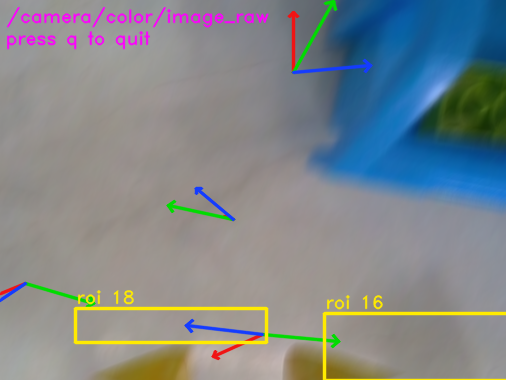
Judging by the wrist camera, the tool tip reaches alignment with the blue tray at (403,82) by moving up.
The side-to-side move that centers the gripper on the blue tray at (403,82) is 43 mm right.
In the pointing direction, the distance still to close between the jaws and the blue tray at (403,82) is 46 mm.
